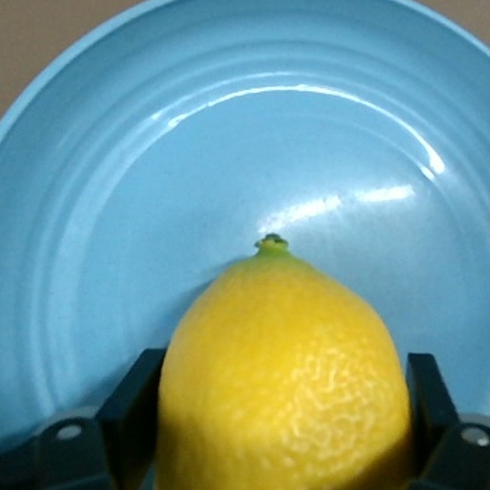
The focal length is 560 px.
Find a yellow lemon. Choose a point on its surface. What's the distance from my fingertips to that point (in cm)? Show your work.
Where the fingertips would meet: pixel (288, 392), depth ≈ 16.4 cm
Yellow lemon: pixel (286, 384), depth ≈ 11.2 cm
Ahead = object depth - fingertip depth = 11.2 - 16.4 = -5.2 cm
Right of the fingertips ≈ 0.3 cm
Down from the fingertips ≈ -2.1 cm
Total distance = √(ahead² + right² + down²) = √((-5.2)² + 0.3² + (-2.1)²) = 5.6 cm
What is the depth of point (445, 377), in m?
0.181
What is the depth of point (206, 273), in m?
0.168
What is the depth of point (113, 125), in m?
0.163
